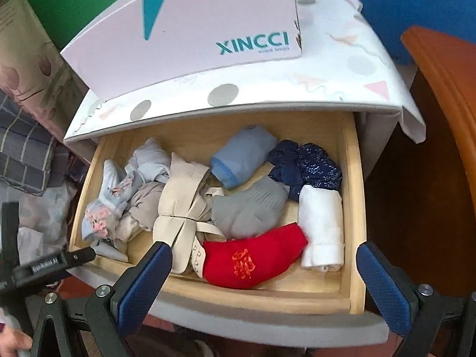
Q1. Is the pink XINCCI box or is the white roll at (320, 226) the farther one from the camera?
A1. the white roll

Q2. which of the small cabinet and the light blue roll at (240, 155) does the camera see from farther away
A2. the light blue roll

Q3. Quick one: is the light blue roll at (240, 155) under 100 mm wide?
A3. yes

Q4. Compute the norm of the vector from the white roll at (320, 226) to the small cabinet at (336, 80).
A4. 151 mm

